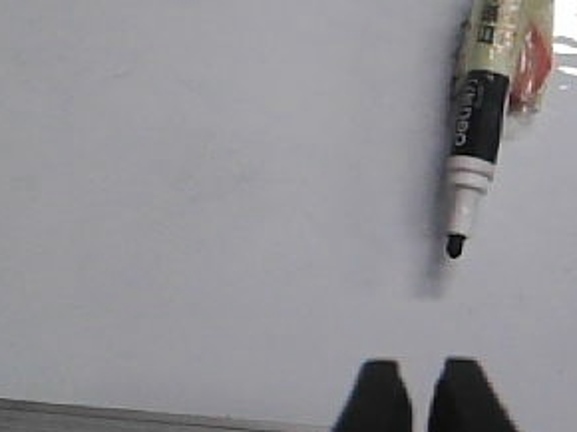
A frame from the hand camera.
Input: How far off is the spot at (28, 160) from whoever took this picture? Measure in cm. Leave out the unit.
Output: 31.9
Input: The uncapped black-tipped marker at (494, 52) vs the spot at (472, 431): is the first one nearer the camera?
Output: no
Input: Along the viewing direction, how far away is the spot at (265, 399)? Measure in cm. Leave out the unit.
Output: 29.4
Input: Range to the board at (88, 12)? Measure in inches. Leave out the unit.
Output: 13.1
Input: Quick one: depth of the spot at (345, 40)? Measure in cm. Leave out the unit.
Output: 32.4
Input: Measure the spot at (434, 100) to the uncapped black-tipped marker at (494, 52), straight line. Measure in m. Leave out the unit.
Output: 0.031
